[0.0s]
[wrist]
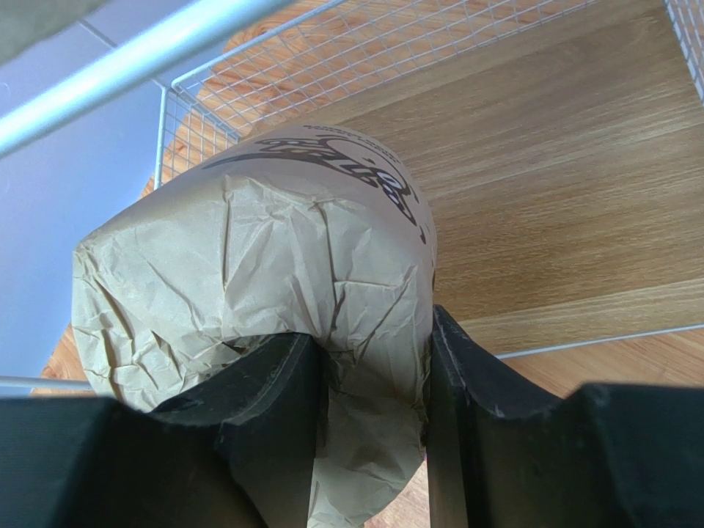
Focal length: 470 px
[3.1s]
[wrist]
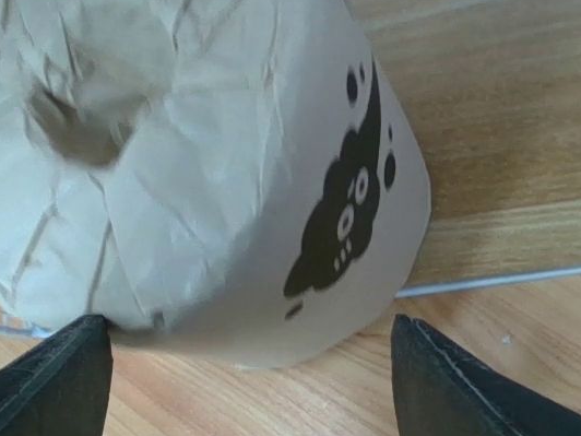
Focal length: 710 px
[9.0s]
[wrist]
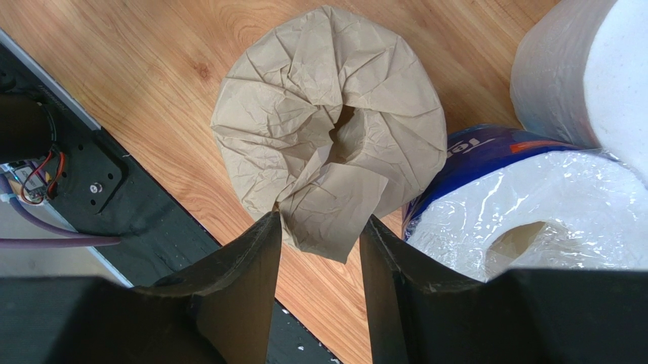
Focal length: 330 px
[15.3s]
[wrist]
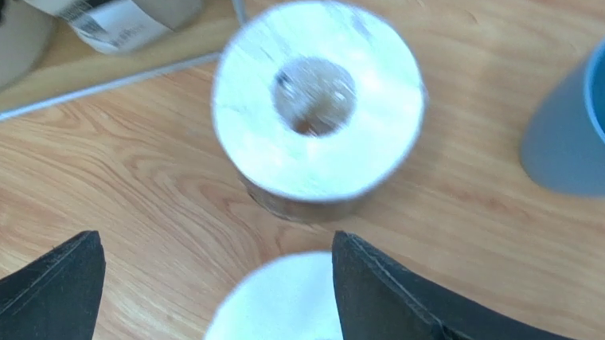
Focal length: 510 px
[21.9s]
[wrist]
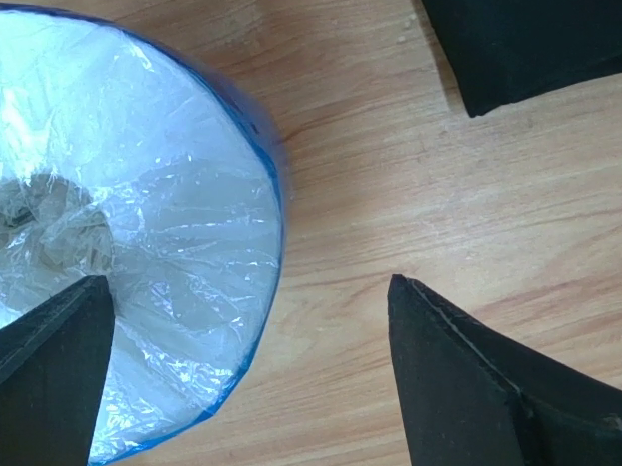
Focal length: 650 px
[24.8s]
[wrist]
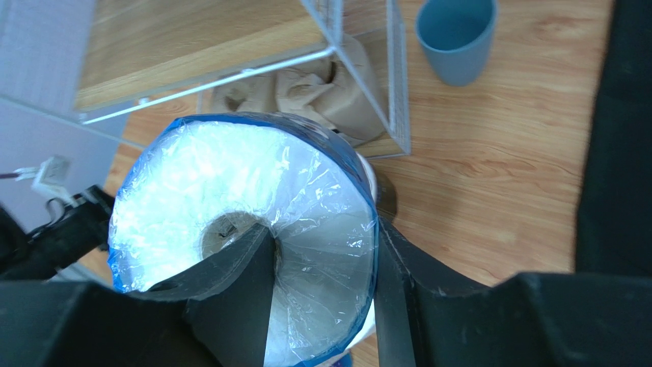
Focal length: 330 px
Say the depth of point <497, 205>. Somewhere near 0.374 metres.
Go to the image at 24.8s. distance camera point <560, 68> About 0.373 metres from the camera.
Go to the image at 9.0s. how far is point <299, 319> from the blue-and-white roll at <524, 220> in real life Around 0.243 metres, point to point.
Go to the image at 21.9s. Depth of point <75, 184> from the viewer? Roughly 0.141 metres from the viewpoint.
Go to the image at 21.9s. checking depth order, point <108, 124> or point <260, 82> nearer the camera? Point <108, 124>, I think.
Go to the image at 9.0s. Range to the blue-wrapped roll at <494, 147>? It's 0.158 metres away.
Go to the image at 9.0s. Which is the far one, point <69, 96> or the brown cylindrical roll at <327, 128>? It would be point <69, 96>.
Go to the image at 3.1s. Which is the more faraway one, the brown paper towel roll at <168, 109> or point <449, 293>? Looks like point <449, 293>.
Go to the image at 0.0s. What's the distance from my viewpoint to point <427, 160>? Estimated at 0.290 metres.
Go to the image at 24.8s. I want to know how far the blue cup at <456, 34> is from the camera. The camera is 0.398 metres from the blue cup at <456, 34>.
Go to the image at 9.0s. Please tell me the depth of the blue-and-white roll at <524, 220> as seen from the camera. It's 0.142 metres away.
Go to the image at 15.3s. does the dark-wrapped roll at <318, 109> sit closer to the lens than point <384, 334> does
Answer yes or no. No
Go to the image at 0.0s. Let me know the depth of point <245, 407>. It's 0.075 metres away.
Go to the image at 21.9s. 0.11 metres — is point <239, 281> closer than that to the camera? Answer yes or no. No
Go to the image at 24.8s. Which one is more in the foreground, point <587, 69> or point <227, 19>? Point <227, 19>, I think.
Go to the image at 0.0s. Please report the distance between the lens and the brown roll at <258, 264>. Looks like 0.110 metres.
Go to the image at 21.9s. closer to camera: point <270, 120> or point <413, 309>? Point <413, 309> sits closer.
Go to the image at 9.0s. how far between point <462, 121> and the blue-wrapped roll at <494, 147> I get 0.088 metres.
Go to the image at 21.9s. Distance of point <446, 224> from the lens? 0.248 metres, roughly.
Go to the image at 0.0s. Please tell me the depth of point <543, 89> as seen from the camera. 0.269 metres or so.
